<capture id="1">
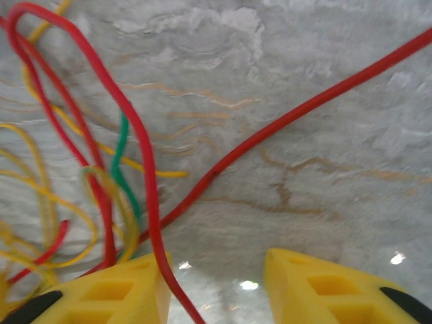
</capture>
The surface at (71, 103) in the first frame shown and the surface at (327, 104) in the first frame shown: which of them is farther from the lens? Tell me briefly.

That would be the surface at (71, 103) in the first frame shown.

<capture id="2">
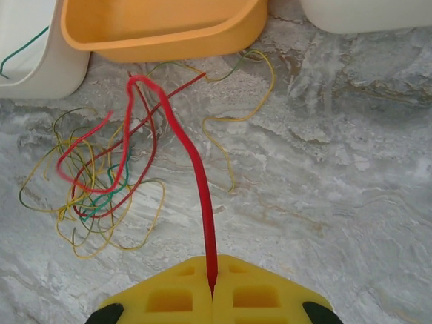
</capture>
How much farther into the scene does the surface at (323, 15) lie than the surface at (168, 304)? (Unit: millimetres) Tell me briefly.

The surface at (323, 15) is 179 mm farther back.

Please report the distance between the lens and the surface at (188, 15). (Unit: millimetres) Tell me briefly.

That's 351 mm.

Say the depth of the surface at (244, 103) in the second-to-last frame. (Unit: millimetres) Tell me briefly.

About 87 mm from the camera.

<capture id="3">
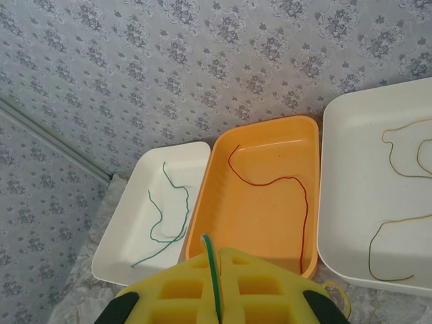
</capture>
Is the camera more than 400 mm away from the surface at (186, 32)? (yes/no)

yes

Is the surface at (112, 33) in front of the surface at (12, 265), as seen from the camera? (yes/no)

yes

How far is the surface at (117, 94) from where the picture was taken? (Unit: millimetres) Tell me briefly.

Roughly 649 mm.

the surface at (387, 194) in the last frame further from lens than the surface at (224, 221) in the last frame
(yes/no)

no

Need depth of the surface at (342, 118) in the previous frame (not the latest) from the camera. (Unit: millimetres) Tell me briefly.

274 mm or so.

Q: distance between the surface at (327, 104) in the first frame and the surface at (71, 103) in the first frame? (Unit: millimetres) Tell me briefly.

About 94 mm.

